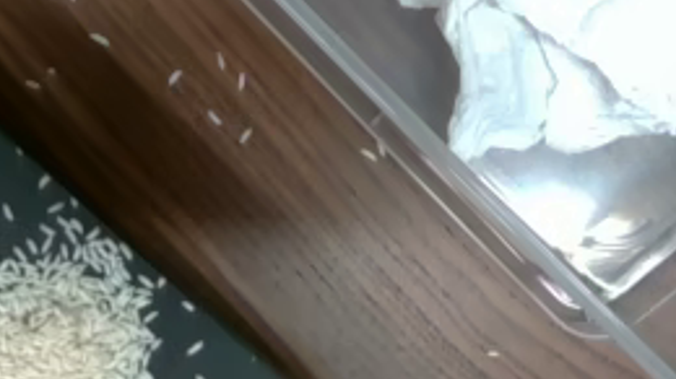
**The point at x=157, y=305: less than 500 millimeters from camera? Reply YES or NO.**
YES

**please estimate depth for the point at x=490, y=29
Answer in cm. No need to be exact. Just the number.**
26

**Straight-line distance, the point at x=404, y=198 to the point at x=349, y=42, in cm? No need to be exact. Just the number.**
6

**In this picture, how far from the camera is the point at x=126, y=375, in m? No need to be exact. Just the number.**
0.30

